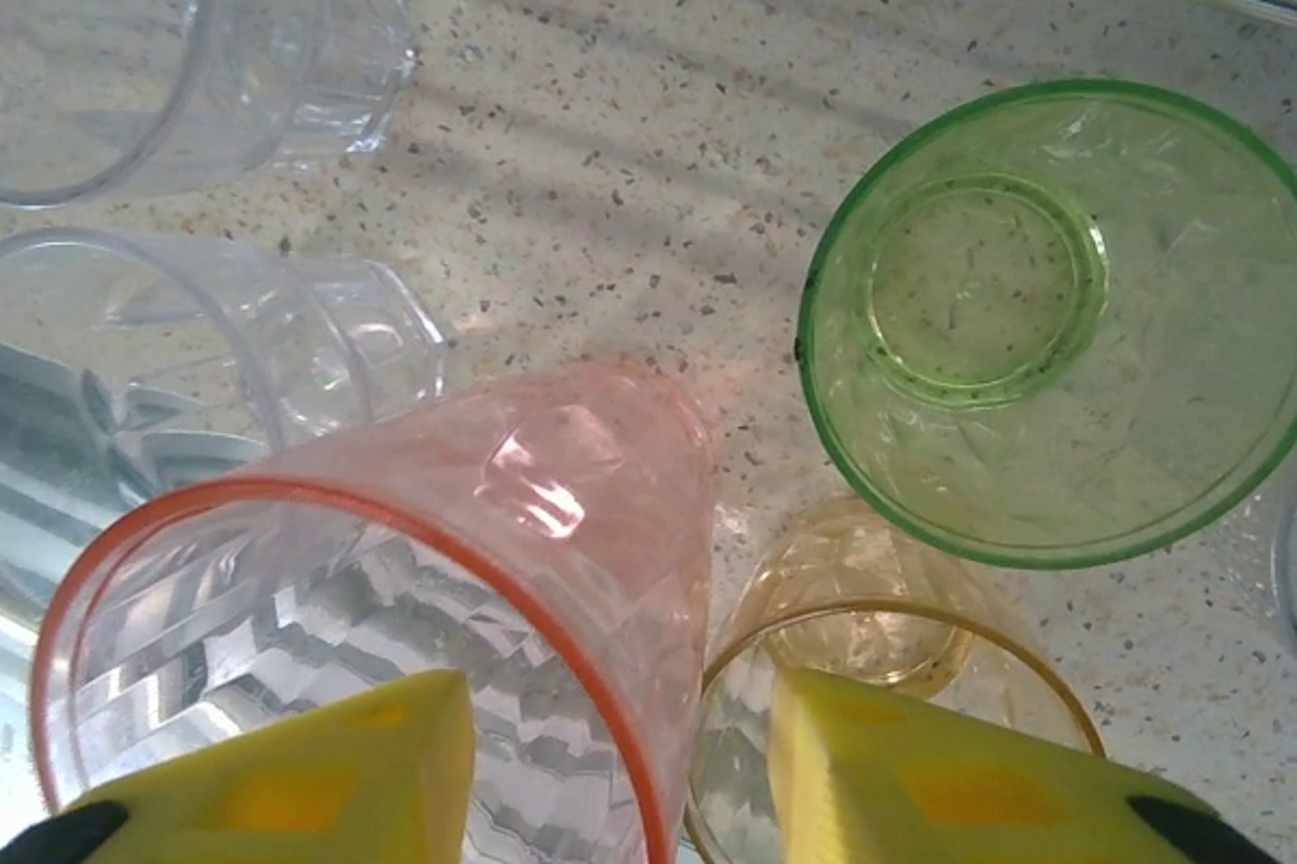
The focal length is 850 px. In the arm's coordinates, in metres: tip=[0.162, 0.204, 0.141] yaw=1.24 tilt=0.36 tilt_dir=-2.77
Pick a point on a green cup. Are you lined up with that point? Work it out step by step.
Green cup: at (1049, 336)
Going straight down, the gripper lands at: (737, 438)
Error right in the picture ≈ 0.072 m
Error up in the picture ≈ 0.028 m
Picture right, in the arm's axes = (cos(yaw), sin(yaw)) = (cos(1.24), sin(1.24)) = (0.325, 0.946)
Picture up, in the arm's axes = (-sin(yaw), cos(yaw)) = (-0.946, 0.325)
Move = error right × picture right + error up × picture up = 0.072 × (0.325, 0.946) + 0.028 × (-0.946, 0.325) = (-0.003, 0.077) m
Goal = tip + move = (0.162, 0.204) + (-0.003, 0.077) = (0.159, 0.281) m
Distance to move = √((-0.003)² + 0.077²) = 0.077 m
Lined up (within 0.02 m)? 0.077 ≥ 0.02, so no
